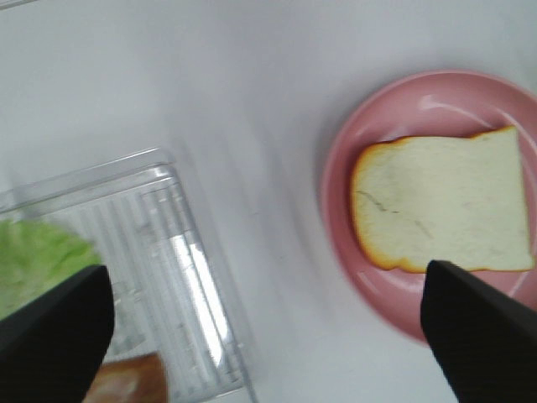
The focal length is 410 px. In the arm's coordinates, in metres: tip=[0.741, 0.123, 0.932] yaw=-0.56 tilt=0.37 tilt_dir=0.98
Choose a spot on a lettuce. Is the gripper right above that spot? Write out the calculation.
Lettuce: pixel (42, 253)
Going straight down, the gripper lands at: (257, 225)
Error right in the picture ≈ -0.156 m
Error up in the picture ≈ -0.021 m
Picture right, in the arm's axes = (cos(yaw), sin(yaw)) = (cos(-0.56), sin(-0.56)) = (0.847, -0.531)
Picture up, in the arm's axes = (-sin(yaw), cos(yaw)) = (0.531, 0.847)
Move = error right × picture right + error up × picture up = -0.156 × (0.847, -0.531) + (-0.021) × (0.531, 0.847) = (-0.143, 0.065) m
Goal = tip + move = (0.741, 0.123) + (-0.143, 0.065) = (0.598, 0.188) m
Distance to move = √((-0.143)² + 0.065²) = 0.157 m
Lined up (within 0.02 m)? 0.157 ≥ 0.02, so no
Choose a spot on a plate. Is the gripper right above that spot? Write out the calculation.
Plate: pixel (446, 102)
Going straight down, the gripper lands at: (257, 225)
Error right in the picture ≈ 0.145 m
Error up in the picture ≈ 0.099 m
Picture right, in the arm's axes = (cos(yaw), sin(yaw)) = (cos(-0.56), sin(-0.56)) = (0.847, -0.531)
Picture up, in the arm's axes = (-sin(yaw), cos(yaw)) = (0.531, 0.847)
Move = error right × picture right + error up × picture up = 0.145 × (0.847, -0.531) + 0.099 × (0.531, 0.847) = (0.175, 0.007) m
Goal = tip + move = (0.741, 0.123) + (0.175, 0.007) = (0.916, 0.130) m
Distance to move = √(0.175² + 0.007²) = 0.175 m
Lined up (within 0.02 m)? 0.175 ≥ 0.02, so no
